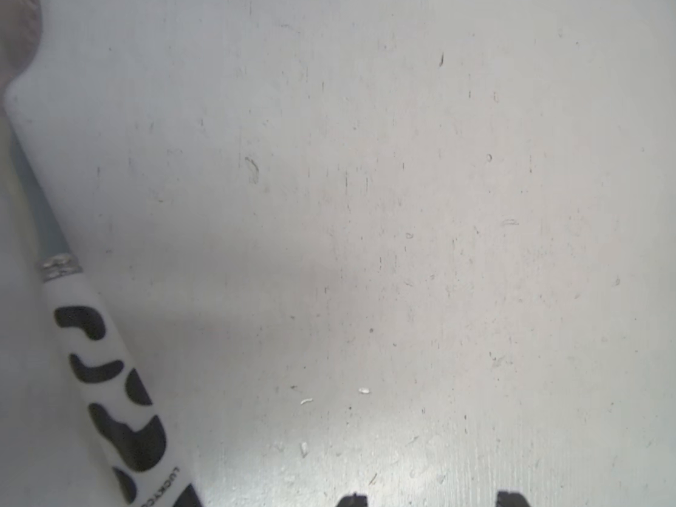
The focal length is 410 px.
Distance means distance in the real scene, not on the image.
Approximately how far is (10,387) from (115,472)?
35 mm

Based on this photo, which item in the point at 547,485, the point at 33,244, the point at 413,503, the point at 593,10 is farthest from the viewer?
the point at 593,10

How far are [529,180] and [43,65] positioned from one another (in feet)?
0.67

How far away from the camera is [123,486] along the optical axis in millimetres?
129

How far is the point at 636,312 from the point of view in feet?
0.83

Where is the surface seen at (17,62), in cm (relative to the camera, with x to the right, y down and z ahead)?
(-8.5, -4.8, 12.3)

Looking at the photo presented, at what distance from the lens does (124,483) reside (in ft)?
0.42

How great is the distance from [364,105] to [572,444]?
8.17 inches

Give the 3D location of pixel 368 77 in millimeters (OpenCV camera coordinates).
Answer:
(14, -69, 171)

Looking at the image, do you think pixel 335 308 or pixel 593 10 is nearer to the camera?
pixel 335 308

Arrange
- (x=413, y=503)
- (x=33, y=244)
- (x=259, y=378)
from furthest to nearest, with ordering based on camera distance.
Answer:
(x=413, y=503), (x=259, y=378), (x=33, y=244)

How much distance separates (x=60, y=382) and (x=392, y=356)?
10.9 cm

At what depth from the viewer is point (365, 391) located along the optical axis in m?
0.16

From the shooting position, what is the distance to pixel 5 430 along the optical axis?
120mm

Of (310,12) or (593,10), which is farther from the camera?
(593,10)

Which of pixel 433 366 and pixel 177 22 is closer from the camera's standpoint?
pixel 177 22

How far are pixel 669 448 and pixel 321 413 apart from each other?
10.94 inches

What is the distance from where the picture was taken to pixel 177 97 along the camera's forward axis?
0.460ft

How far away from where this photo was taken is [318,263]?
0.515 ft

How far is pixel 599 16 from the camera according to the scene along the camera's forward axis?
24.9cm

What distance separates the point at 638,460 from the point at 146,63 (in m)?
0.34

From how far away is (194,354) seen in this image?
0.455 ft

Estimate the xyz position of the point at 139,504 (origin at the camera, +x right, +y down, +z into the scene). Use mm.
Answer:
(-58, 70, 130)
